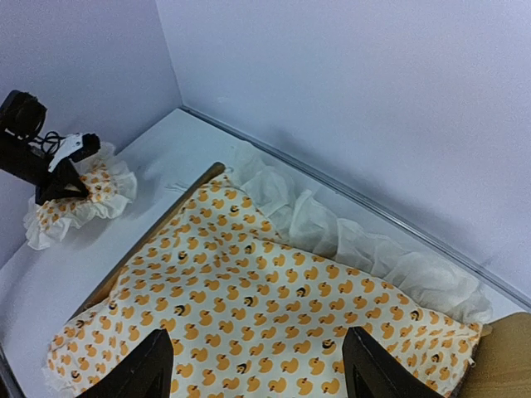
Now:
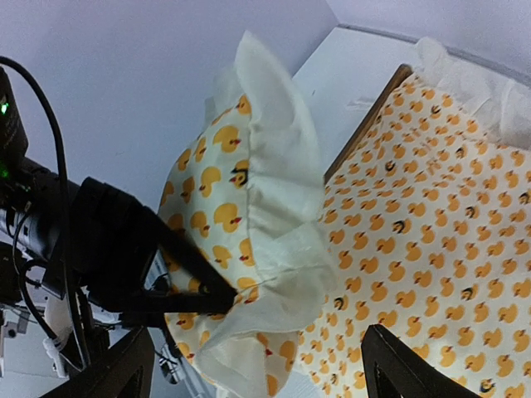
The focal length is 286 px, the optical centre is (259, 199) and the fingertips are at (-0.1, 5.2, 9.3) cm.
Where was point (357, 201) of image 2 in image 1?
[148, 283]
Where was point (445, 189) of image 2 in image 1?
[226, 281]
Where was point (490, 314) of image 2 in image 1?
[261, 385]
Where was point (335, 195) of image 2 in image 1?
[131, 274]
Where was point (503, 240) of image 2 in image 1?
[275, 326]
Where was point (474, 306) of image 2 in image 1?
[247, 378]
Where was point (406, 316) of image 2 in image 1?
[185, 384]
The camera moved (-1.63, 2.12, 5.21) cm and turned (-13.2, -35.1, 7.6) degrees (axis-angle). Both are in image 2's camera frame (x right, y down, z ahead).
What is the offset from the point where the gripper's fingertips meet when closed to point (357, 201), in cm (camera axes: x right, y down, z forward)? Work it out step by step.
In image 1: (148, 283)
Lens distortion: too large to triangulate
Depth by eye ≈ 27.1 cm
Right of the camera ≈ 9.6 cm
Down from the camera ≈ 0.2 cm
From the fingertips = (right, down, depth) - fingertips = (9.6, 0.2, 27.1) - (-0.1, 5.2, 9.3) = (9.7, -5.0, 17.8) cm
If I closed now, would that point be between the fingertips? no
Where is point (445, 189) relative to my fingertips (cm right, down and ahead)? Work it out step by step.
In image 1: (226, 281)
Lens distortion: too large to triangulate
Depth by eye ≈ 22.9 cm
Right of the camera ≈ 17.4 cm
Down from the camera ≈ -1.0 cm
From the fingertips = (right, down, depth) - fingertips = (17.4, -1.0, 22.9) - (-0.1, 5.2, 9.3) = (17.5, -6.2, 13.6) cm
If I closed now, would that point be between the fingertips? no
